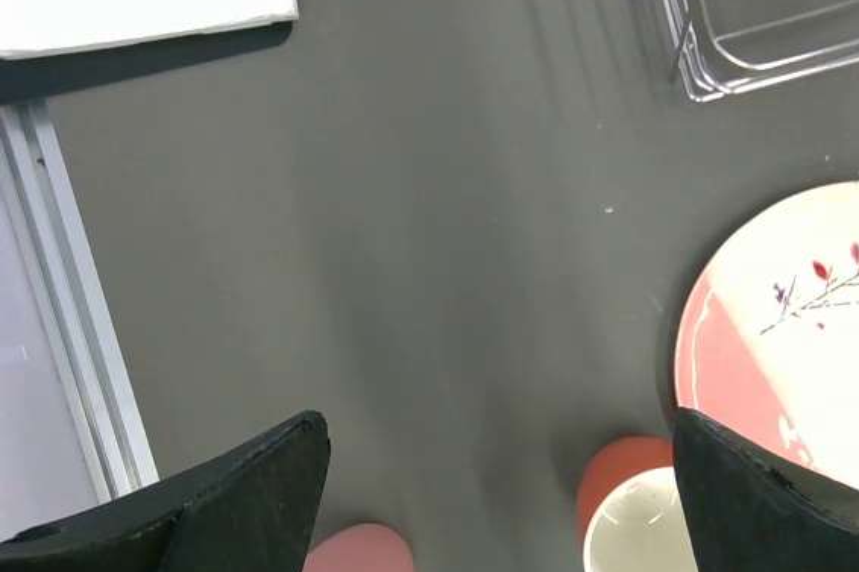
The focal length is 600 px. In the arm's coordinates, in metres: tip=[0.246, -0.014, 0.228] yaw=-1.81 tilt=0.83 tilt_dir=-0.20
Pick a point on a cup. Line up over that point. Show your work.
Cup: pixel (639, 559)
Where the gripper would land: (515, 366)
Error right in the picture ≈ 0.068 m
Error up in the picture ≈ -0.103 m
Picture right, in the arm's axes = (cos(yaw), sin(yaw)) = (cos(-1.81), sin(-1.81)) = (-0.237, -0.972)
Picture up, in the arm's axes = (-sin(yaw), cos(yaw)) = (0.972, -0.237)
Move = error right * picture right + error up * picture up = 0.068 * (-0.237, -0.972) + (-0.103) * (0.972, -0.237) = (-0.116, -0.042) m
Target = tip + move = (0.246, -0.014) + (-0.116, -0.042) = (0.130, -0.056) m
Distance to move = sqrt((-0.116)^2 + (-0.042)^2) = 0.123 m
Already lined up (within 0.02 m)? 0.123 >= 0.02, so no
